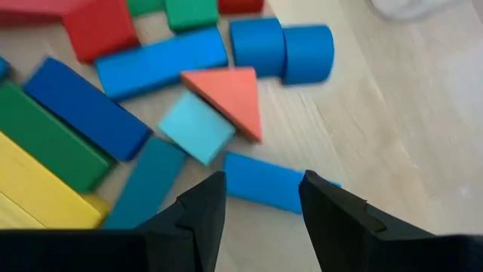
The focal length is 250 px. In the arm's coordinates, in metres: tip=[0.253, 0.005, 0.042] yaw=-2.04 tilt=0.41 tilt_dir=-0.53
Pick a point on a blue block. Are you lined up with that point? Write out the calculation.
Blue block: pixel (263, 182)
Where the gripper would land: (258, 171)
Error right in the picture ≈ 0.004 m
Error up in the picture ≈ -0.007 m
Picture right, in the arm's axes = (cos(yaw), sin(yaw)) = (cos(-2.04), sin(-2.04)) = (-0.452, -0.892)
Picture up, in the arm's axes = (-sin(yaw), cos(yaw)) = (0.892, -0.452)
Move = error right × picture right + error up × picture up = 0.004 × (-0.452, -0.892) + (-0.007) × (0.892, -0.452) = (-0.008, 0.000) m
Goal = tip + move = (0.253, 0.005) + (-0.008, 0.000) = (0.245, 0.005) m
Length of the move = √((-0.008)² + 0.000²) = 0.008 m
Lined up (within 0.02 m)? 0.008 < 0.02, so yes
